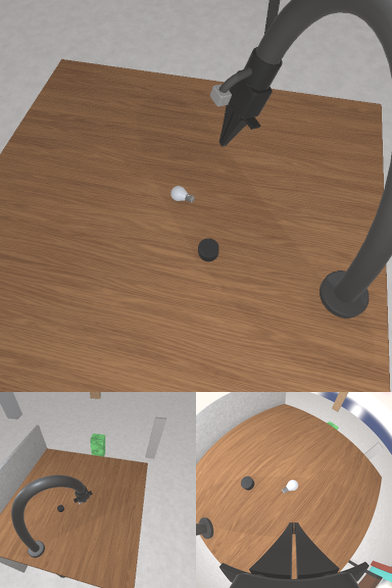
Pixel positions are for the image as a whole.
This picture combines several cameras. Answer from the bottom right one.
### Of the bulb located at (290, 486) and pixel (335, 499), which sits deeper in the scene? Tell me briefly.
I think pixel (335, 499).

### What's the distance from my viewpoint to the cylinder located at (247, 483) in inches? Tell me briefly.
It's roughly 10.2 inches from the lens.

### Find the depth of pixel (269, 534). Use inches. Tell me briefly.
I'd estimate 9.9 inches.

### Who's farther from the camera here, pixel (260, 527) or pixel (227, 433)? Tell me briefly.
Pixel (227, 433), by depth.

